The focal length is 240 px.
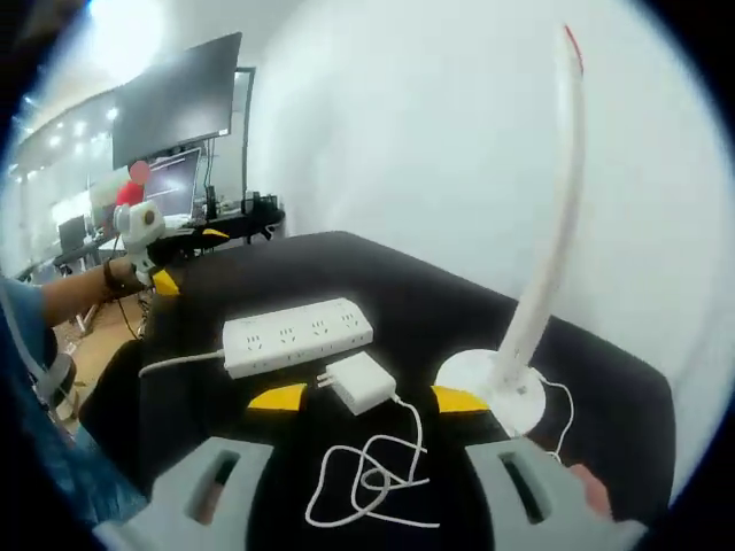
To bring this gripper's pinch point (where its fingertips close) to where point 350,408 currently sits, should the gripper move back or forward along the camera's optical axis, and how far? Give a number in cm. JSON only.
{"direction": "forward", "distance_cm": 9.9}

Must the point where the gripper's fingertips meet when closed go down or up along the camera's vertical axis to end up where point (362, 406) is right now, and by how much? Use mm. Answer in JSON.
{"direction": "down", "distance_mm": 77}

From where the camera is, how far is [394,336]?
353 millimetres

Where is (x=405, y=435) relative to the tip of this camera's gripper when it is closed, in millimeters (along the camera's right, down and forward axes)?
(24, 101, 72)

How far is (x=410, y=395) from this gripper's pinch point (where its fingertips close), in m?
0.151

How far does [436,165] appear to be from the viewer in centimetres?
57.1

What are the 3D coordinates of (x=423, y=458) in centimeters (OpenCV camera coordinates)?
(4.9, 16.8, 17.4)

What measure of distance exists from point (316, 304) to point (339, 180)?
71.0 cm

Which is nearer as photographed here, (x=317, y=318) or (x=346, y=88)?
(x=317, y=318)

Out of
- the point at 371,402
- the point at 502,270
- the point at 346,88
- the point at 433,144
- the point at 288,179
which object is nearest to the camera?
the point at 371,402

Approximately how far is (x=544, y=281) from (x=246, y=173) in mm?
2781

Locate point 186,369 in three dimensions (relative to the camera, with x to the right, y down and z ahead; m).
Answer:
(-0.248, 0.124, 0.241)

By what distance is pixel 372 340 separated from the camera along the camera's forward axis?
1.130ft

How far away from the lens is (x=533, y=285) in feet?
0.610

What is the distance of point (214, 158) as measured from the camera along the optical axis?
1.977m

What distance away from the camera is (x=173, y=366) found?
237 millimetres

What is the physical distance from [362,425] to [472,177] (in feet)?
1.790

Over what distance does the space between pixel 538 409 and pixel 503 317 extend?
9.27 inches

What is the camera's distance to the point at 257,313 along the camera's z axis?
38.6 cm

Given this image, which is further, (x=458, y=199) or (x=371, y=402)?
(x=458, y=199)

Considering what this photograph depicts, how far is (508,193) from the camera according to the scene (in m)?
0.445

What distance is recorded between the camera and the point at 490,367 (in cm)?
27.2

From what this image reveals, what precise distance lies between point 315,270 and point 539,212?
20.66 inches

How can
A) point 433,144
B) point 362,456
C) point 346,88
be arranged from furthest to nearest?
point 346,88 > point 433,144 > point 362,456

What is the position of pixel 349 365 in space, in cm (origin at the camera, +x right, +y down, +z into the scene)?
(-2.3, 9.9, 25.8)

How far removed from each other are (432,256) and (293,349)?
1.590ft

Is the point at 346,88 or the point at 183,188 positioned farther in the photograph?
the point at 346,88
